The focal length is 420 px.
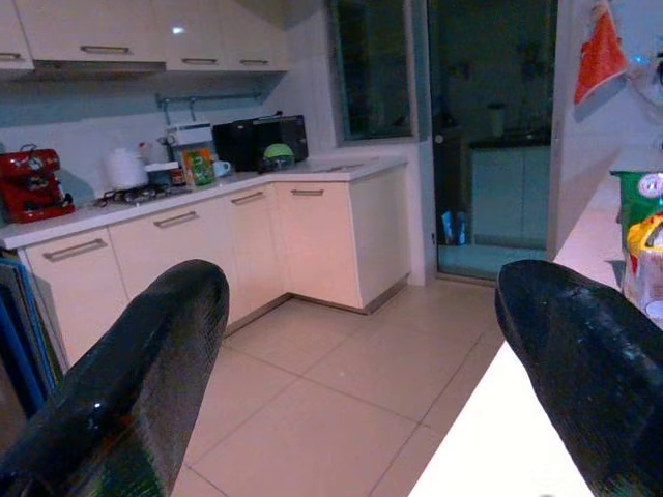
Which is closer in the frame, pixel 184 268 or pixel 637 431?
pixel 637 431

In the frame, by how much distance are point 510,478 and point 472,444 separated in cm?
3.8

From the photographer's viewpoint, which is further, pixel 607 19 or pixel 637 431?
pixel 607 19

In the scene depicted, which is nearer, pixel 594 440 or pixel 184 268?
pixel 594 440

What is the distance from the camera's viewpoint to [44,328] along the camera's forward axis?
4.504ft

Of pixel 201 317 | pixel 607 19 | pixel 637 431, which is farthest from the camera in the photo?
pixel 607 19

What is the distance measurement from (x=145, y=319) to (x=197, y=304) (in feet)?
0.043

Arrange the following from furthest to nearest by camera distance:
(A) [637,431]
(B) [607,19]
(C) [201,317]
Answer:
1. (B) [607,19]
2. (C) [201,317]
3. (A) [637,431]

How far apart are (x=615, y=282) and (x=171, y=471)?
0.630m

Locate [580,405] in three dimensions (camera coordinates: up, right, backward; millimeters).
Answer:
(-28, 44, -71)

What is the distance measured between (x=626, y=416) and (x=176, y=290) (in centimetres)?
7.7

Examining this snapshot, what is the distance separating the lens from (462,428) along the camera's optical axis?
34.0 centimetres

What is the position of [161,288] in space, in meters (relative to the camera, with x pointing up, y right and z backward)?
(-0.009, -0.032, -0.080)

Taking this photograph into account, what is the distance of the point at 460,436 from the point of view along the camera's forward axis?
33.1 cm

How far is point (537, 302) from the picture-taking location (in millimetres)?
83

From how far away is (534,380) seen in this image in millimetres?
87

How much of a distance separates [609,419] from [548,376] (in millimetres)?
16

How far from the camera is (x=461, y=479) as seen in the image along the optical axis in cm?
29.1

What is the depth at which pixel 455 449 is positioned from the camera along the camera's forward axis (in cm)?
31.8

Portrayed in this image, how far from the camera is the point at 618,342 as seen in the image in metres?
0.063

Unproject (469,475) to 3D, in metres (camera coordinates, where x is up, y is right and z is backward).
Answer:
(-0.168, 0.103, -0.293)

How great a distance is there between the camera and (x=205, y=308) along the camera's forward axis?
8.7 cm
